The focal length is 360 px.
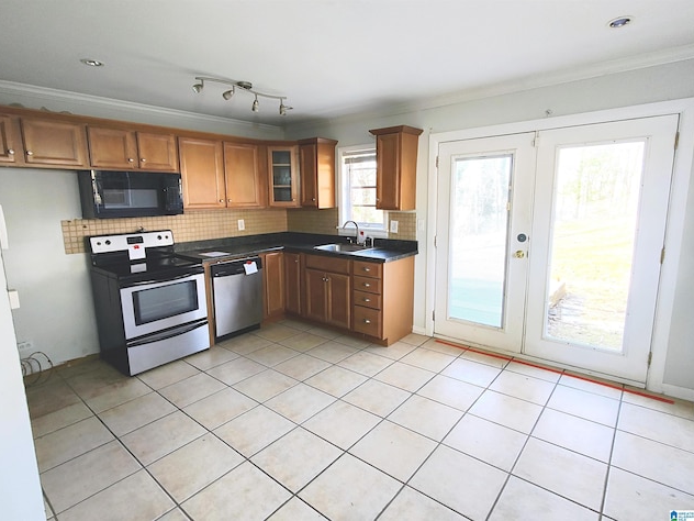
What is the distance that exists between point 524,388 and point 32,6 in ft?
12.6

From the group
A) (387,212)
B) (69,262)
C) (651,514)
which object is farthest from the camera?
(387,212)

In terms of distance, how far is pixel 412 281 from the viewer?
12.8ft

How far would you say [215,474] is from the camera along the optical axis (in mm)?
1987

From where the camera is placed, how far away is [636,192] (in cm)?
268

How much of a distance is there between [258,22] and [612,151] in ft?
8.67

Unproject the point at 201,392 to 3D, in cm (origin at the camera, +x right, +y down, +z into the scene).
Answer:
(-114, 103, 282)

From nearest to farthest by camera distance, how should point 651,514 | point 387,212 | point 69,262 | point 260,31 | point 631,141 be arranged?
1. point 651,514
2. point 260,31
3. point 631,141
4. point 69,262
5. point 387,212

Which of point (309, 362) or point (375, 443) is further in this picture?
point (309, 362)

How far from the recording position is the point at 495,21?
2017 millimetres

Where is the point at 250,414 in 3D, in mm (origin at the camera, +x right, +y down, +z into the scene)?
(-671, 1077, 2525)

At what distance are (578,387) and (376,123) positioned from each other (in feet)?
10.3

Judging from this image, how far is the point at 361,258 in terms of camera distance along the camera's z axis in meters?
3.62

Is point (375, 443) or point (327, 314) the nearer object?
point (375, 443)

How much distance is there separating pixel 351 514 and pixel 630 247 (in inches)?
106

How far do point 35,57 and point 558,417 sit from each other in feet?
13.9

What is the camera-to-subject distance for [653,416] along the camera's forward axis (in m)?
2.46

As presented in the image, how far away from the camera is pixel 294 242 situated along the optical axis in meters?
4.92

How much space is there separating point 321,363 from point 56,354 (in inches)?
93.6

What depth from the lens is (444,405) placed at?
2.62 metres

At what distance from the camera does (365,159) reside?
424cm

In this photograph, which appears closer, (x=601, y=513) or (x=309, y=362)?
(x=601, y=513)

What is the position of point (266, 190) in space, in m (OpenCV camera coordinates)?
(-0.98, -0.84, 4.39)
